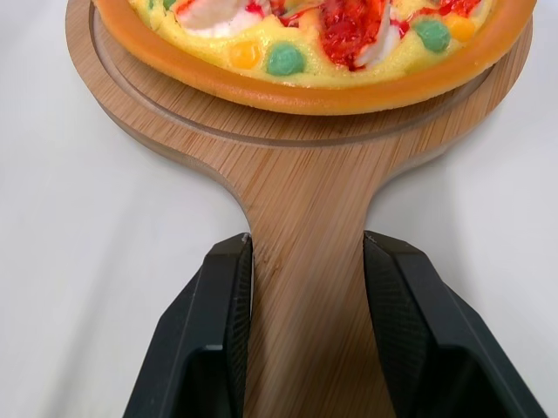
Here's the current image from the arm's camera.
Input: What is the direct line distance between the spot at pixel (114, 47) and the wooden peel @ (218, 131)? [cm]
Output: About 5.7cm.
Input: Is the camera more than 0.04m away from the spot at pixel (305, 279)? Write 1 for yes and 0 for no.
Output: 1
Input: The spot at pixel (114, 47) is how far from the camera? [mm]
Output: 126mm.
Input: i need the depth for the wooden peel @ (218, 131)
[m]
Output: It's roughly 0.110m from the lens.
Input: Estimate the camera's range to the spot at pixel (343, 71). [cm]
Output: Its depth is about 10.1cm.
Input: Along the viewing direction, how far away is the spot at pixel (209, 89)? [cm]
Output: The depth is 10.3cm.
